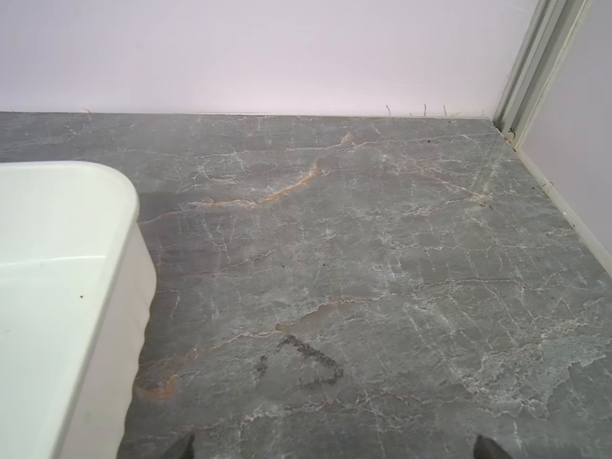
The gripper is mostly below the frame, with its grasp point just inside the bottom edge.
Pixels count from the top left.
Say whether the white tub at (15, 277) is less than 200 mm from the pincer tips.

nope

